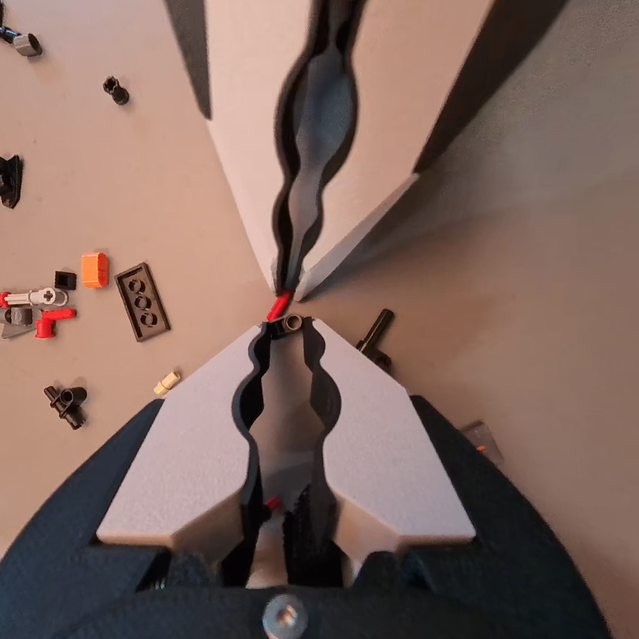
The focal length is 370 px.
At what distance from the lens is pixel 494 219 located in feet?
0.501

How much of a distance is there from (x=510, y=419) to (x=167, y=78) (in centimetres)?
20.4

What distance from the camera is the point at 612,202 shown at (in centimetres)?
14.9

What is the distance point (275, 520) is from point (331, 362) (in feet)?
0.286

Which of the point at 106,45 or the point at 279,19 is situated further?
the point at 106,45

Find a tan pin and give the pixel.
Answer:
(168,383)

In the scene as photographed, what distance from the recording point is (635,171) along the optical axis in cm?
15.0

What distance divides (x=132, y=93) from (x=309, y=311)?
12.8 centimetres

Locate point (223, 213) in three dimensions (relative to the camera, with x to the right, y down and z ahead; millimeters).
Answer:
(-43, -44, 163)

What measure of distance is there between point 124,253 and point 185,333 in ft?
0.156

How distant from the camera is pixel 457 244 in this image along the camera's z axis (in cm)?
15.3

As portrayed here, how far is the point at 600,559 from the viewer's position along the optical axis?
0.135 meters

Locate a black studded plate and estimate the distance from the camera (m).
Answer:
(142,302), 0.162 m

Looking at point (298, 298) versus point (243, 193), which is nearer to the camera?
point (243, 193)

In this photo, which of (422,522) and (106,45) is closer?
(422,522)

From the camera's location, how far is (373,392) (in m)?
0.096

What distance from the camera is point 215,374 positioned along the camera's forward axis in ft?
0.327

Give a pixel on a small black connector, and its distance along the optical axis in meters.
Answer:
(288, 322), 0.154 meters

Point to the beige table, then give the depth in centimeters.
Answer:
(514, 352), 14.7 centimeters

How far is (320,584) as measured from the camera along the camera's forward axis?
0.140 m

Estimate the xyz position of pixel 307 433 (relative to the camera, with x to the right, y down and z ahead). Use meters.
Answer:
(-0.006, 0.049, 0.150)
